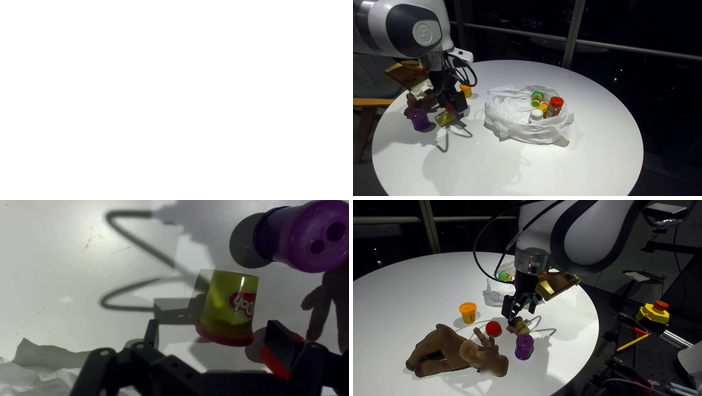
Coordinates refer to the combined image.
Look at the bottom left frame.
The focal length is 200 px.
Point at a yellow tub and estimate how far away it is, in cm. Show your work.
Position in the image: (226, 301)
Opposite edges: (222, 344), (232, 272)
Size in the image = sqrt((232 - 222)^2 + (344 - 272)^2) = 73 px
True size ≈ 5.7 cm
Depth = focal length * true size / size in the image = 200 * 5.7 / 73 = 15.6 cm
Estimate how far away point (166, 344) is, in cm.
21.4
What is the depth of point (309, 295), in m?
0.197
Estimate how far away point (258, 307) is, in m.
0.200
